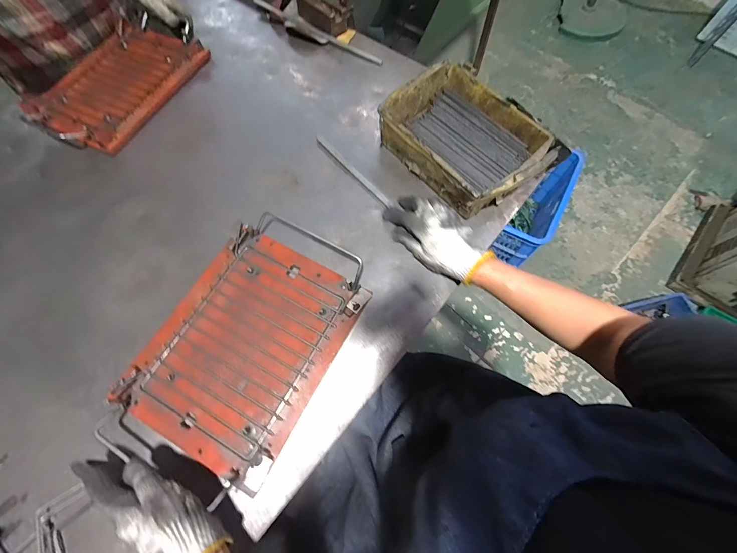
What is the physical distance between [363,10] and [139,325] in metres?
2.051

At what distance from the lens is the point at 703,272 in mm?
1090

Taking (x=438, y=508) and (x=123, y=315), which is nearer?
(x=438, y=508)

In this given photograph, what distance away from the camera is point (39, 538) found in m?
0.386

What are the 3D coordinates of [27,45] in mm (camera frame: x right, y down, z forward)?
(-708, -479, 678)

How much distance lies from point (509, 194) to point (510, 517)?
0.476m

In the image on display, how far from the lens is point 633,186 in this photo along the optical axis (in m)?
1.365

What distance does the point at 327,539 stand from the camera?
52.2 cm

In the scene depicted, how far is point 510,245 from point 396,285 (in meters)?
0.717

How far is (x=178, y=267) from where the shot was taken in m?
0.520

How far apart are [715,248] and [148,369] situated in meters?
1.680

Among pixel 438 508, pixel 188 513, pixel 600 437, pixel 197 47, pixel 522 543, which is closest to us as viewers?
pixel 522 543

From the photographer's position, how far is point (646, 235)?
1.256 metres

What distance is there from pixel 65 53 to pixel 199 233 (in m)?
0.592

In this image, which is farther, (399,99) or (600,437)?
(399,99)

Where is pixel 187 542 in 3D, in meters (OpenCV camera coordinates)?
(-0.183, 0.268, 0.330)

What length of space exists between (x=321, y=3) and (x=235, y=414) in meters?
0.808

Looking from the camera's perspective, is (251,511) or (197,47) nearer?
(251,511)

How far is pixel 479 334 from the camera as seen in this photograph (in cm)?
117.1

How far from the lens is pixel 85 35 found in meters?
0.720

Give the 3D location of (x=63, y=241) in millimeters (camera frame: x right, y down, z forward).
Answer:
(-513, -60, 551)

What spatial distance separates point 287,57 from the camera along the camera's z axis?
2.322ft

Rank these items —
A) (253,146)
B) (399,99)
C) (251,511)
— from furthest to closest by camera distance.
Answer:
(253,146) → (399,99) → (251,511)
